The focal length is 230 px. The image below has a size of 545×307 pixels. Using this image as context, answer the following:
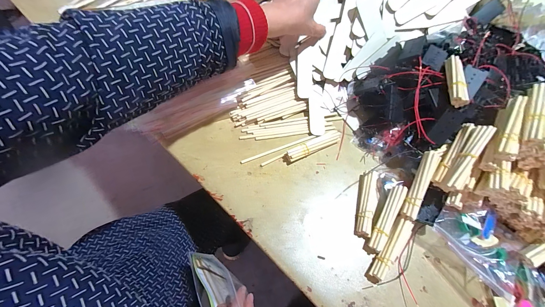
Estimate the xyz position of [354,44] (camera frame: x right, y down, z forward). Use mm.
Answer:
(156, -209, 438)

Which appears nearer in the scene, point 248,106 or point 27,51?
point 27,51

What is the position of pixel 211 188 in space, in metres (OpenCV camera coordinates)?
(-0.097, 0.056, 0.366)

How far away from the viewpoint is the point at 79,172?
107.8 cm

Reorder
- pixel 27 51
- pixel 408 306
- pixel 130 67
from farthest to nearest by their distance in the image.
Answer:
pixel 408 306 → pixel 130 67 → pixel 27 51

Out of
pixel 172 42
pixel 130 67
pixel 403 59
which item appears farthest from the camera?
pixel 403 59

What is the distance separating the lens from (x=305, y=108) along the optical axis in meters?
0.443

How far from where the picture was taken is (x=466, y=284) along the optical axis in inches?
12.39

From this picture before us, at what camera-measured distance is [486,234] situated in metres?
0.316

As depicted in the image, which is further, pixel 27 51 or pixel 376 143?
pixel 376 143

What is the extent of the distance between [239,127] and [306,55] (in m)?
0.193

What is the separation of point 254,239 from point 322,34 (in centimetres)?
38.9

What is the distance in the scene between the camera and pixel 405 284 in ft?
1.015

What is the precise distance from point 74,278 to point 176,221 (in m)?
0.330

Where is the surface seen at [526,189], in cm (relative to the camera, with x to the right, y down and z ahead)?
(33.0, 4.6, 29.8)

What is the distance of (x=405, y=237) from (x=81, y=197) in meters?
1.294

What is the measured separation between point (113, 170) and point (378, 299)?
49.04 inches

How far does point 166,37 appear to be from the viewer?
0.253 m

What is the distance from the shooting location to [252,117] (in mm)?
426

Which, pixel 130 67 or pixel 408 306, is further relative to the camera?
pixel 408 306

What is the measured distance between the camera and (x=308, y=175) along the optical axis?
0.385 metres

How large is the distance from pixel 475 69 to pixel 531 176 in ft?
0.559

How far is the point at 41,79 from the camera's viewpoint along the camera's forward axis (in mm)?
185
